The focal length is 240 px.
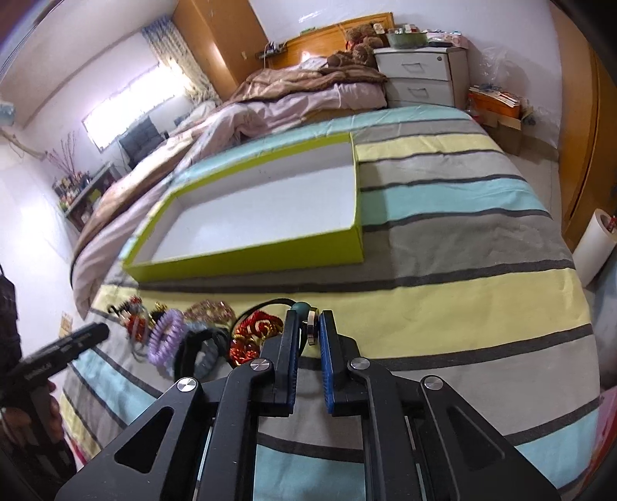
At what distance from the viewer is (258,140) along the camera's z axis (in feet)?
1.301

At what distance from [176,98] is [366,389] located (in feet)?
10.552

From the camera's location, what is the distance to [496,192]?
149 millimetres

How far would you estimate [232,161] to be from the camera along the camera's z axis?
0.381 meters

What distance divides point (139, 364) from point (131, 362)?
1.7cm

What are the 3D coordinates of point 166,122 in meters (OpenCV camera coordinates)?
(-1.677, -1.629, 2.130)

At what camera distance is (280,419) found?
11.1cm

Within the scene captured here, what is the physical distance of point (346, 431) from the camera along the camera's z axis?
0.315ft

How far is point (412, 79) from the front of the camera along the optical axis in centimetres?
81.9

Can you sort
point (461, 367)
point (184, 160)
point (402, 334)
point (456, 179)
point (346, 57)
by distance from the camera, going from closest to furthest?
point (461, 367) → point (402, 334) → point (456, 179) → point (184, 160) → point (346, 57)

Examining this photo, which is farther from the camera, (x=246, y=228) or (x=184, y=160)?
(x=184, y=160)

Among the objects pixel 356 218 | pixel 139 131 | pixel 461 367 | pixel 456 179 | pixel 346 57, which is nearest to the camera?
pixel 461 367

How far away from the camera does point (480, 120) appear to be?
83.3cm

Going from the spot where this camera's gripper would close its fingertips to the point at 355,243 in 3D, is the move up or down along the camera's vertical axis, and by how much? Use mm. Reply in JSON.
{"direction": "up", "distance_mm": 46}

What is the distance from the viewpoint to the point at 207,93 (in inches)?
83.57

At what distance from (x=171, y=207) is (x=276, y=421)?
0.328 meters

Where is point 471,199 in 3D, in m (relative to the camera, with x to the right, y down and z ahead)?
(0.135, -0.049, 0.156)

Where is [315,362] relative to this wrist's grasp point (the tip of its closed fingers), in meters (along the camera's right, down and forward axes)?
(0.004, 0.023, -0.001)

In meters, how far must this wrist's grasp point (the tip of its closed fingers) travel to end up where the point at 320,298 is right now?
0.028

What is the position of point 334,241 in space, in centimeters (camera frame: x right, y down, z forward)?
(1.7, -1.1, 14.4)

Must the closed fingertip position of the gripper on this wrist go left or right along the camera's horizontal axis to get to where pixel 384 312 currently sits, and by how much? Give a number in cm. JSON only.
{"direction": "right", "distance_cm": 4.5}

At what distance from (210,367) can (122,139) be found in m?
2.943

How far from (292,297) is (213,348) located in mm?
68

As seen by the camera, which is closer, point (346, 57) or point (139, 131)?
point (346, 57)

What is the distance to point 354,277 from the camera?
15.5cm

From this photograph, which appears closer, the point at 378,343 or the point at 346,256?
the point at 378,343

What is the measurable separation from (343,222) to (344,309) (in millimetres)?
76
